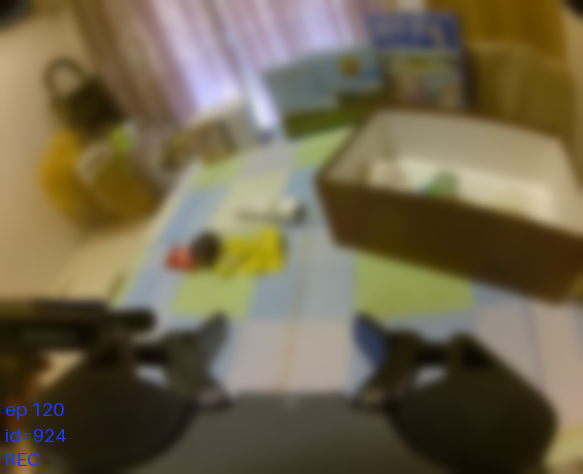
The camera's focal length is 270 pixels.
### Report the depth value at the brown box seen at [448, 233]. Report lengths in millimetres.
around 257 millimetres

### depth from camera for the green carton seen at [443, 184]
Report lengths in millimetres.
around 330 millimetres

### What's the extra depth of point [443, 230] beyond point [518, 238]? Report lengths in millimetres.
around 60 millimetres

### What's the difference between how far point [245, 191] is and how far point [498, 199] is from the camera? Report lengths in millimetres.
around 244 millimetres

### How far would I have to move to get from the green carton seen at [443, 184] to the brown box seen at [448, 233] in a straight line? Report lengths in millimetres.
around 113 millimetres

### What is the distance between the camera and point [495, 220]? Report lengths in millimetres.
around 205 millimetres

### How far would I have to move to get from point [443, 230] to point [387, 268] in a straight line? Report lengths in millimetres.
around 103 millimetres

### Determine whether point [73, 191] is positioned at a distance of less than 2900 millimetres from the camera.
yep

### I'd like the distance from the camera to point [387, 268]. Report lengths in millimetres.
around 345 millimetres

